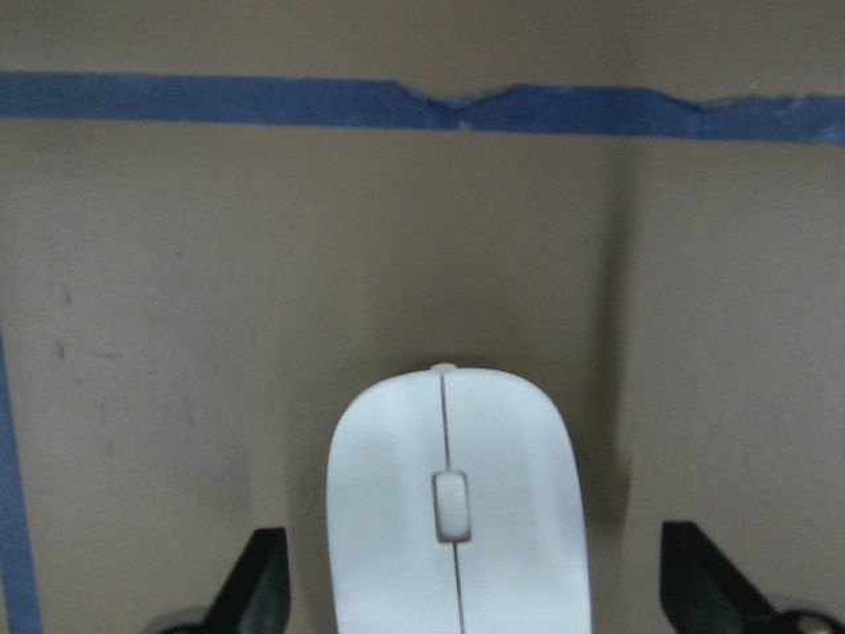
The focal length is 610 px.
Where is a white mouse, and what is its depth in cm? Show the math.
Position in the image: (453, 495)
Opposite edges: (328, 499), (580, 499)
Apparent size = 580 − 328 = 252 px
Actual size ≈ 5.6 cm
Distance = focal length × actual size ÷ apparent size = 610 × 5.6 ÷ 252 = 13.6 cm
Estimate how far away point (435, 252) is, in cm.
14.2
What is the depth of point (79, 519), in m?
0.165
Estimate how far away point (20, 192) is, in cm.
14.4
